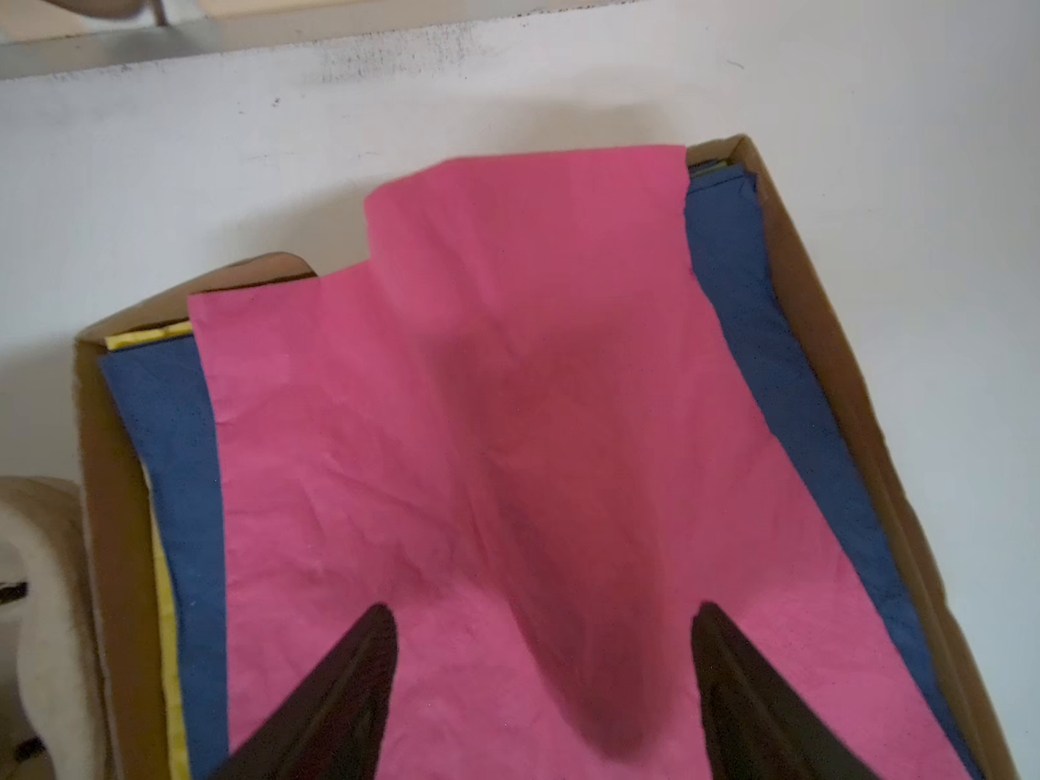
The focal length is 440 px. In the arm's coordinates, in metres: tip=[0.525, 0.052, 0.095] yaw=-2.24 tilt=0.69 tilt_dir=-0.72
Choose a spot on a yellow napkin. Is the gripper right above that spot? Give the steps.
Yellow napkin: pixel (134, 336)
Where the gripper would land: (537, 609)
Gap right in the image ~ -0.113 m
Gap up in the image ~ 0.066 m
Image right, in the arm's axes = (cos(yaw), sin(yaw)) = (cos(-2.24), sin(-2.24)) = (-0.620, -0.784)
Image up, in the arm's axes = (-sin(yaw), cos(yaw)) = (0.784, -0.620)
Move = gap right * image right + gap up * image up = -0.113 * (-0.620, -0.784) + 0.066 * (0.784, -0.620) = (0.122, 0.048) m
Goal = tip + move = (0.525, 0.052) + (0.122, 0.048) = (0.647, 0.100) m
Distance to move = sqrt(0.122**2 + 0.048**2) = 0.131 m
Lined up (within 0.02 m)? 0.131 >= 0.02, so no
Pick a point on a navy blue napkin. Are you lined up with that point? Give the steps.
Navy blue napkin: pixel (777, 378)
Where the gripper would land: (537, 609)
Gap right in the image ~ 0.077 m
Gap up in the image ~ 0.062 m
Image right, in the arm's axes = (cos(yaw), sin(yaw)) = (cos(-2.24), sin(-2.24)) = (-0.620, -0.784)
Image up, in the arm's axes = (-sin(yaw), cos(yaw)) = (0.784, -0.620)
Move = gap right * image right + gap up * image up = 0.077 * (-0.620, -0.784) + 0.062 * (0.784, -0.620) = (0.001, -0.099) m
Goal = tip + move = (0.525, 0.052) + (0.001, -0.099) = (0.526, -0.047) m
Distance to move = sqrt(0.001**2 + (-0.099)**2) = 0.099 m
Lined up (within 0.02 m)? 0.099 >= 0.02, so no
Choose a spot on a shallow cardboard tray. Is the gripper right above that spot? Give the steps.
Shallow cardboard tray: pixel (852, 417)
Where the gripper would land: (537, 609)
Gap right in the image ~ 0.096 m
Gap up in the image ~ 0.051 m
Image right, in the arm's axes = (cos(yaw), sin(yaw)) = (cos(-2.24), sin(-2.24)) = (-0.620, -0.784)
Image up, in the arm's axes = (-sin(yaw), cos(yaw)) = (0.784, -0.620)
Move = gap right * image right + gap up * image up = 0.096 * (-0.620, -0.784) + 0.051 * (0.784, -0.620) = (-0.020, -0.107) m
Goal = tip + move = (0.525, 0.052) + (-0.020, -0.107) = (0.505, -0.055) m
Distance to move = sqrt((-0.020)**2 + (-0.107)**2) = 0.109 m
Lined up (within 0.02 m)? 0.109 >= 0.02, so no
